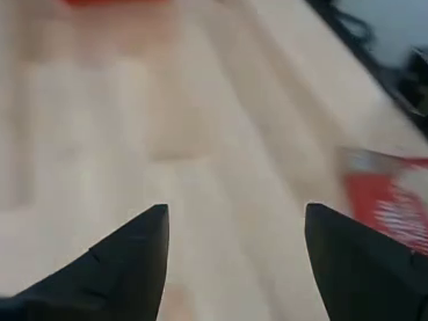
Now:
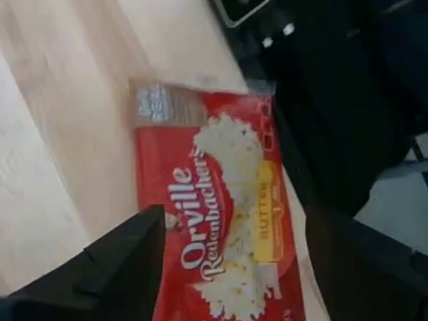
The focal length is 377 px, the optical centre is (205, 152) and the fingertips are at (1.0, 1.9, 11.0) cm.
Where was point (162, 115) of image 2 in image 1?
[366, 167]
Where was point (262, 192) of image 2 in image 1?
out of view
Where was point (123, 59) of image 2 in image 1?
[331, 135]
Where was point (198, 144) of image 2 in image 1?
[400, 186]
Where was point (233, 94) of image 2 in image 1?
out of view
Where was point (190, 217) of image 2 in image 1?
[401, 235]
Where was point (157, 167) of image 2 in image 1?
[364, 199]
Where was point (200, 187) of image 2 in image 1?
[405, 215]
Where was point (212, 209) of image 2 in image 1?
[420, 232]
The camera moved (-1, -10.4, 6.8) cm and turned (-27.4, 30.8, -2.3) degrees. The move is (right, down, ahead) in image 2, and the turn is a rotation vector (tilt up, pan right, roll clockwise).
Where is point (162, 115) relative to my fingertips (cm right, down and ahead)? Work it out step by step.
Same point in image 1: (366, 167)
Lens distortion: small
Without the rotation = (366, 167) rotated by (27.4, -30.8, 2.3) degrees = (158, -20)
Shift in y = -20 - 115 = -135 px
Pixels from centre = -20 - 152 = -172 px
Depth = (focal length × move down - pixels from centre × move ahead) / shift = (377 × (-10.4) - (-172) × 6.8) / (-135) = (-3920.8 - (-1169.6)) / (-135) = -2751.2 / (-135) = 20.4 cm
Right of the camera = (x - centre x) × depth / focal length = (162 - 205) × 20.4 / 377 = -2.3 cm
Down from the camera = (y - centre y) × depth / focal length = (115 - 152) × 20.4 / 377 = -2.0 cm
From the fingertips = (right, down, depth) - fingertips = (-2.3, -2.0, 20.4) - (1.0, 1.9, 11.0) = (-3.3, -3.9, 9.4) cm
Between the fingers? no
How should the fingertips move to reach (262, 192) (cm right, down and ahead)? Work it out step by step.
Same point in image 1: out of view, so can't triangulate
Estimated depth ≈ 23.0 cm
Right of the camera = (x - centre x) × depth / focal length = (262 - 205) × 23.0 / 377 = 3.5 cm
Down from the camera = (y - centre y) × depth / focal length = (192 - 152) × 23.0 / 377 = 2.4 cm
From the fingertips = (right, down, depth) - fingertips = (3.5, 2.4, 23.0) - (1.0, 1.9, 11.0) = (2.5, 0.5, 12.0) cm
Between the fingers? no
